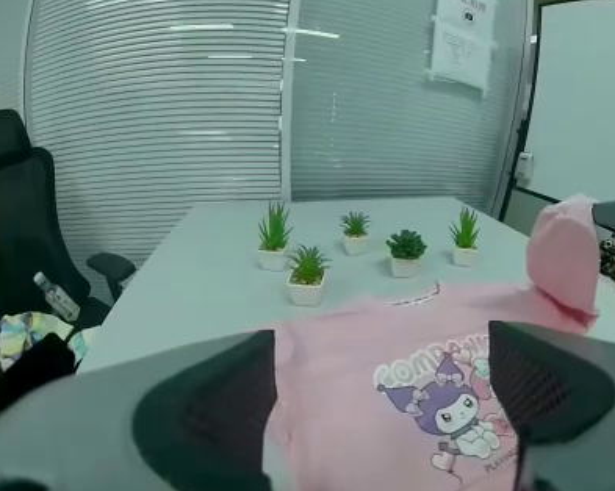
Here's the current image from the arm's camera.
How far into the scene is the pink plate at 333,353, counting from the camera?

No pink plate in this image

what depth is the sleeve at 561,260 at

19.8 cm

